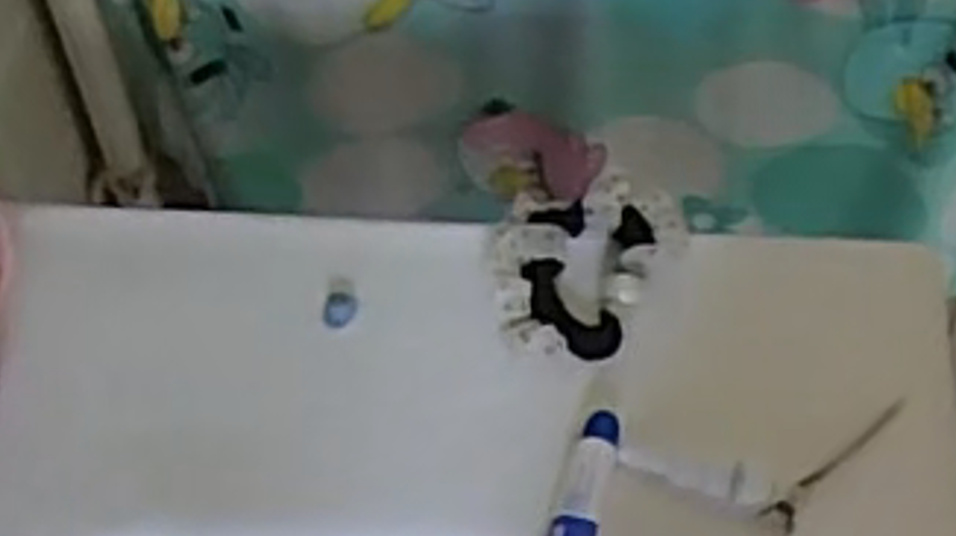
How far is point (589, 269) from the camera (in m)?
0.670
